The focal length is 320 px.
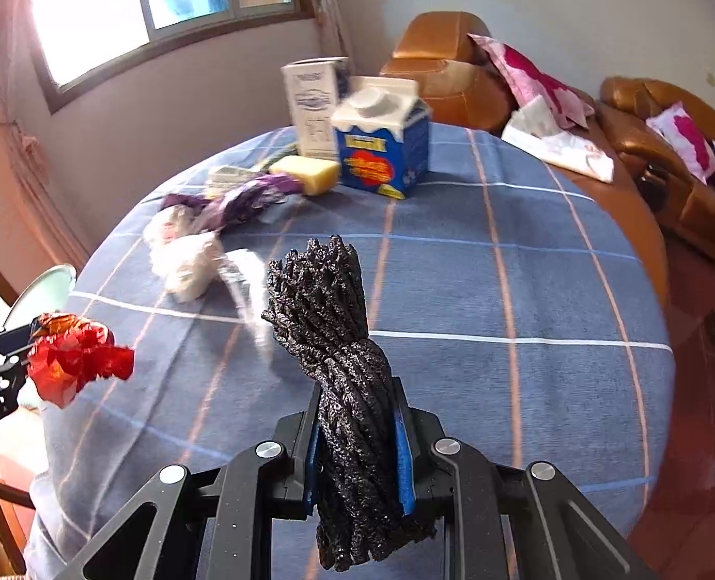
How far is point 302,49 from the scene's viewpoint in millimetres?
1732

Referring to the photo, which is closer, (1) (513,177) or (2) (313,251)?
(2) (313,251)

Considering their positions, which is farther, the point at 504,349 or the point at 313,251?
the point at 504,349

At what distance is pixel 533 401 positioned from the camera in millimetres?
149

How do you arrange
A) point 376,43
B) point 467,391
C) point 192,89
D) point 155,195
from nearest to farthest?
1. point 467,391
2. point 155,195
3. point 192,89
4. point 376,43

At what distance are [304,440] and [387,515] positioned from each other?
0.109 ft

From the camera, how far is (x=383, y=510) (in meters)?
0.07

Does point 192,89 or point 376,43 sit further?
point 376,43

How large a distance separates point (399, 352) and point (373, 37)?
2.62m

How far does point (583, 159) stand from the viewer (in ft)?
2.44

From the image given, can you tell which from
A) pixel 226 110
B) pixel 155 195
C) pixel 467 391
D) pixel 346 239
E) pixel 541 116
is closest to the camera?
pixel 467 391

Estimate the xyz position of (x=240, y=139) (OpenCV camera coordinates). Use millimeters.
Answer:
(-668, -879, 1612)

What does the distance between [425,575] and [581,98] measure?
7.176ft

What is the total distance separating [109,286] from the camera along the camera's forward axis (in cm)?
24.9

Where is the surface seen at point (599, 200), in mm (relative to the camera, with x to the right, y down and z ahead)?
(642, -250, 644)

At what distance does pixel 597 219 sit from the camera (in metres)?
0.24

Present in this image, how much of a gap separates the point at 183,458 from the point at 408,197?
0.28 m

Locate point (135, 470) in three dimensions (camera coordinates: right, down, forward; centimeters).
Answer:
(-13.4, 10.6, 13.4)

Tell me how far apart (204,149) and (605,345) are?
5.754 feet

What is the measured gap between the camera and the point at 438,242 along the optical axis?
0.25m

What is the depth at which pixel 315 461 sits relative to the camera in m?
0.08

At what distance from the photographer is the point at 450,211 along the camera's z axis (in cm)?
27.2

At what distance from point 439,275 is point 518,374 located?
0.09 metres
